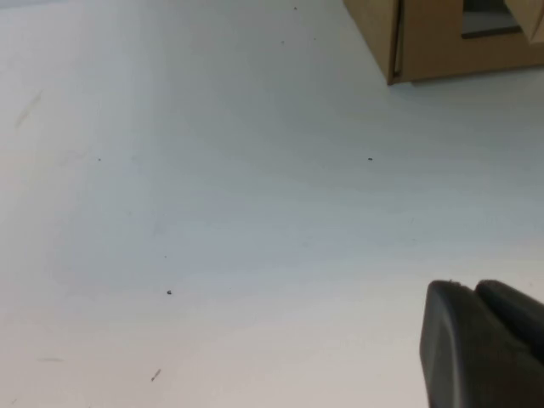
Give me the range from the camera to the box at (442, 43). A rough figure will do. ~14 inches
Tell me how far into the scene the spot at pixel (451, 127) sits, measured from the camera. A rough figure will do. ~14 inches
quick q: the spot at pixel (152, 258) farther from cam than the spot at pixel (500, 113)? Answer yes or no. No
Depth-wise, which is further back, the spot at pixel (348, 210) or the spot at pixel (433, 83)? The spot at pixel (433, 83)
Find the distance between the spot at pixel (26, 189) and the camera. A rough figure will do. ~14 inches
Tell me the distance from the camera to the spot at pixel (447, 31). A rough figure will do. ~14 inches
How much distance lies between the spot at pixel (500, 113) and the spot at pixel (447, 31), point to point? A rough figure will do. ~3 inches
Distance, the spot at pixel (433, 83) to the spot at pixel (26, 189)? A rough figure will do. ~12 inches
